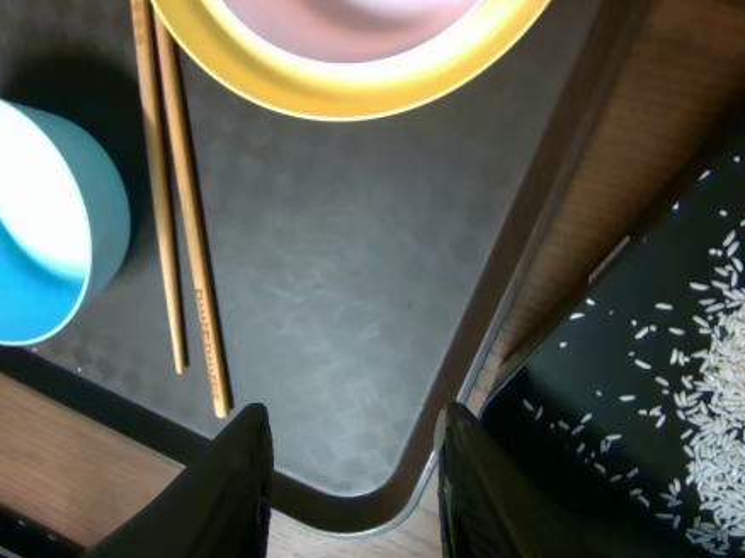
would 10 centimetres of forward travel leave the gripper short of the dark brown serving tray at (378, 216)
Yes
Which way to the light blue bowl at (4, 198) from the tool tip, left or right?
Left, I think.
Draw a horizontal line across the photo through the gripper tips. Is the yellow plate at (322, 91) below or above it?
In the photo, the yellow plate at (322, 91) is above the gripper tips.
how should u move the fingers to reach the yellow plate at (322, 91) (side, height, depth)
1.2 centimetres to the left, 3.5 centimetres up and 16.7 centimetres forward in the hand's frame.
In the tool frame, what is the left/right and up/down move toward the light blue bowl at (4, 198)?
Aligning the claw with the light blue bowl at (4, 198) in the tool frame takes 19.2 centimetres to the left and 2.9 centimetres down.
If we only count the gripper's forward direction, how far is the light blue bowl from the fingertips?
Something like 21.4 centimetres.
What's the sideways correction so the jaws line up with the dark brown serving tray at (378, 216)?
Around 1.2 centimetres to the right.
